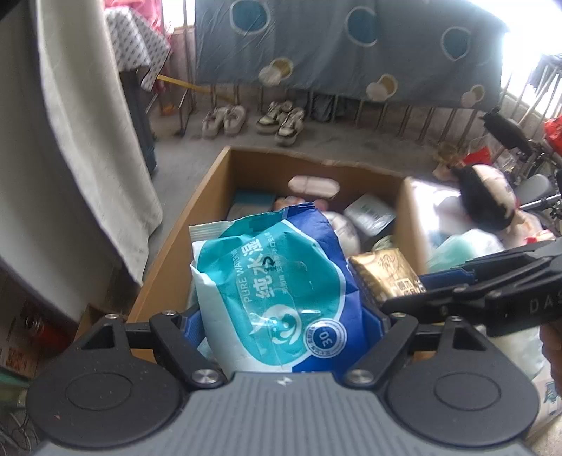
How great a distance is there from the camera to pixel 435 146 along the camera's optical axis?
4.710ft

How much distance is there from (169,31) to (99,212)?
1.397 meters

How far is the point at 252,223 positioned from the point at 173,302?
0.688 ft

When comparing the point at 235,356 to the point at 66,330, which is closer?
the point at 235,356

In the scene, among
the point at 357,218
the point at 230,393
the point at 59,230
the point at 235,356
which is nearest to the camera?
the point at 230,393

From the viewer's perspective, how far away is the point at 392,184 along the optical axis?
37.7cm

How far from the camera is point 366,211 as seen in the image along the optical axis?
382 mm

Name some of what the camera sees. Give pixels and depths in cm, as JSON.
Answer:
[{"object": "blue wet-wipe pack", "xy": [281, 291], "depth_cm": 11.6}]

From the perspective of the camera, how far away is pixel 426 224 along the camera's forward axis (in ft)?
1.499

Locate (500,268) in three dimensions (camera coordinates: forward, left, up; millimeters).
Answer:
(135, -151, -20)

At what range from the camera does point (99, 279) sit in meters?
0.705

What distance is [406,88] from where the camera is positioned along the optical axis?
1.164 metres

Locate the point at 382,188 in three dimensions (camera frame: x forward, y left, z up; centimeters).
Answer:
(38.8, -15.6, 8.0)

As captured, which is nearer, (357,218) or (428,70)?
(357,218)

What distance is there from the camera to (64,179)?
1.425 feet

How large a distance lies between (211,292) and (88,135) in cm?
66.0

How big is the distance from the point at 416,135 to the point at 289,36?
98.5cm

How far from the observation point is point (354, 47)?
40.96 inches
